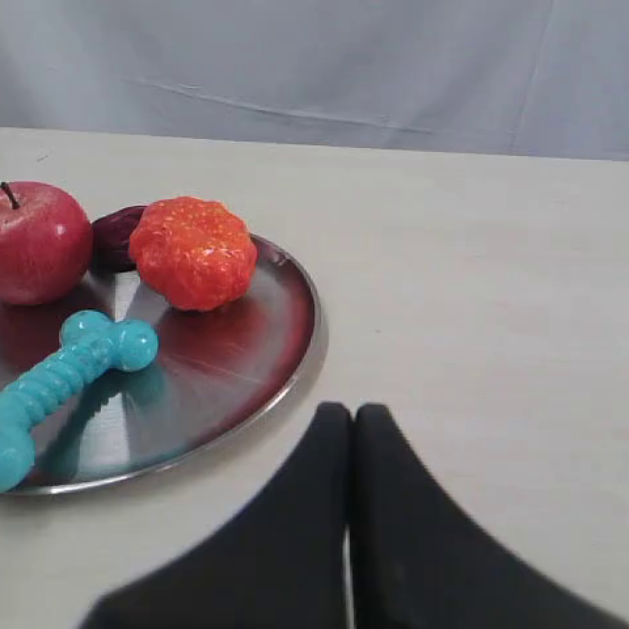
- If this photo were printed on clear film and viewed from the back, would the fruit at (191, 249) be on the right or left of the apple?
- Left.
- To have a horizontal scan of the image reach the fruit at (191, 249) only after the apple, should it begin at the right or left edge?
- Left.
